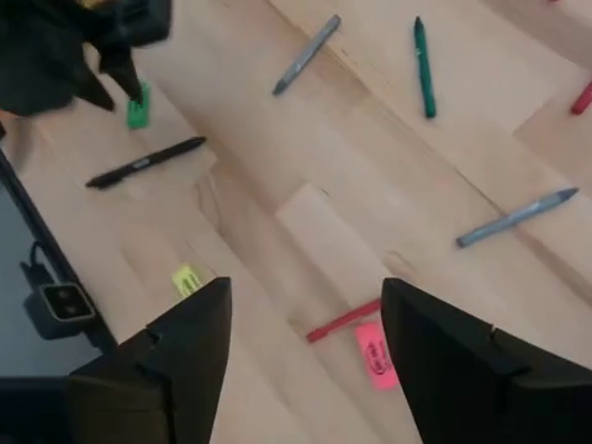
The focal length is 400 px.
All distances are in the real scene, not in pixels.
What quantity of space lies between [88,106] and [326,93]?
0.888ft

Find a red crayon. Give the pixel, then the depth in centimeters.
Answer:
(341, 322), 32.3 centimeters

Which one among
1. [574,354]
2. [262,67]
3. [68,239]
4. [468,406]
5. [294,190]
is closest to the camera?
[468,406]

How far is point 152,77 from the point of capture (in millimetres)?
415

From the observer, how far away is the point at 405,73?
34.3 cm

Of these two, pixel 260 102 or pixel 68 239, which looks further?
pixel 68 239

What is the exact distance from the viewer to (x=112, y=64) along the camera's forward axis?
30.7 cm

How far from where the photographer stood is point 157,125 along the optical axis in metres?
0.404

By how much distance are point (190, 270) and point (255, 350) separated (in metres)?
0.096

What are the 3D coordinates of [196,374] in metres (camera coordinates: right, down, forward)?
(-0.018, 0.028, 0.071)

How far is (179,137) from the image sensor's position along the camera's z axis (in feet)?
1.295

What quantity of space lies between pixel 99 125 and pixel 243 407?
0.328m

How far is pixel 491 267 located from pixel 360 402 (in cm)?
14.4

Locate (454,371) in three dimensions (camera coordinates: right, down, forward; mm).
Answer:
(29, 27, 74)

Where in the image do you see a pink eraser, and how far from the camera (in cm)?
[376,358], 31.1 cm

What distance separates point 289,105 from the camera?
367 millimetres

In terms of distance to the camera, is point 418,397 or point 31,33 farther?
point 31,33

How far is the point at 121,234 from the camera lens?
39.7 centimetres

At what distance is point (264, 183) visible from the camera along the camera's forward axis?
1.190 feet
